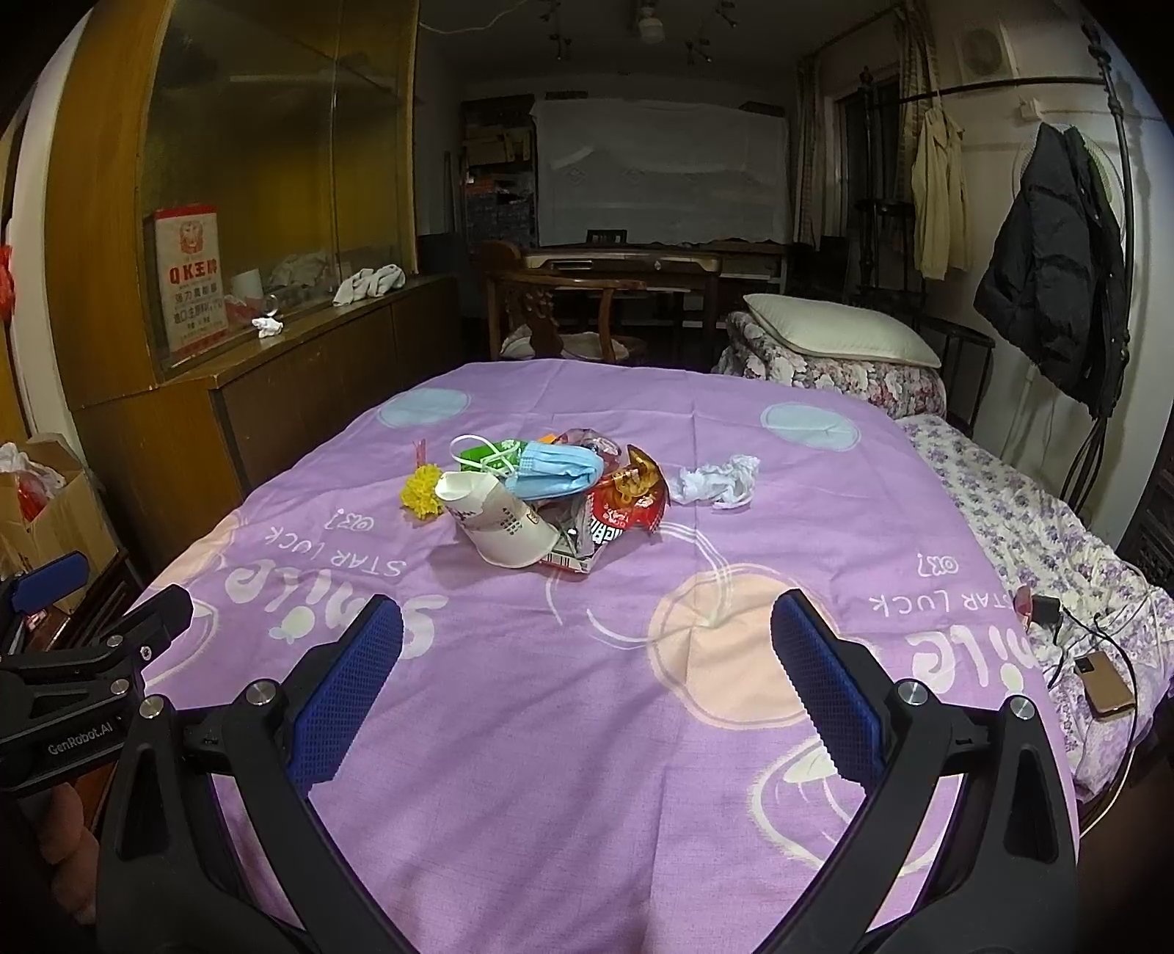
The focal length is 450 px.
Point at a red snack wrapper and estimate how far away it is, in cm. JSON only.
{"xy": [624, 511], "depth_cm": 37.1}
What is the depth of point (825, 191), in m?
2.315
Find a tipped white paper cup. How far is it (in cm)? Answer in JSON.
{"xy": [507, 525], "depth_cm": 34.3}
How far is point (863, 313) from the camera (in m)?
1.322
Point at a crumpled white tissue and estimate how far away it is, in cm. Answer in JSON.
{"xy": [716, 481], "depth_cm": 45.0}
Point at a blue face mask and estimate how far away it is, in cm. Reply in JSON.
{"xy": [555, 470], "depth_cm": 33.7}
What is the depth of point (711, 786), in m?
0.207
